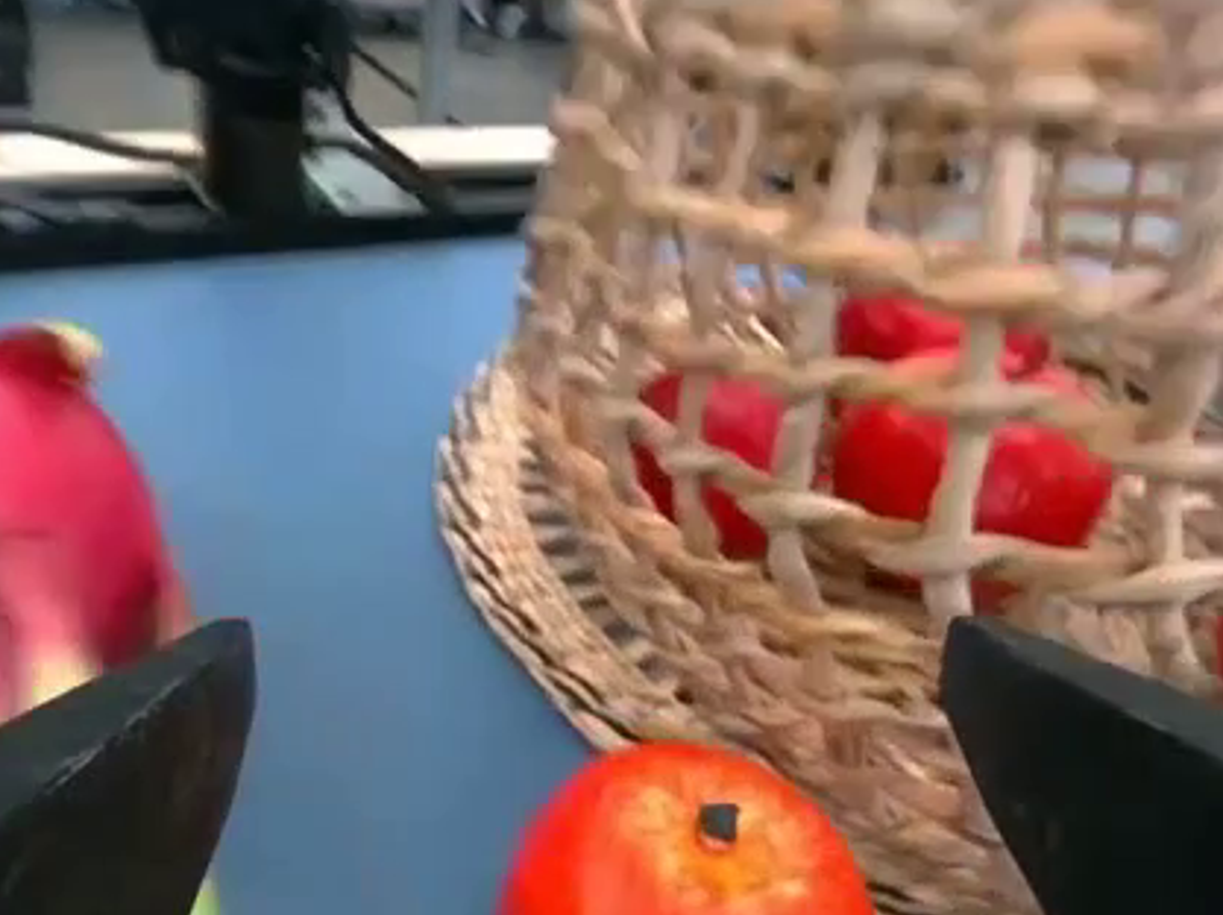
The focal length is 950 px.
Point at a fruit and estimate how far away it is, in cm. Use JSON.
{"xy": [687, 910], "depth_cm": 16.7}
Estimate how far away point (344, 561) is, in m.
0.312
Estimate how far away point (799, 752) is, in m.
0.212
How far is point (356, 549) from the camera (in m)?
0.316
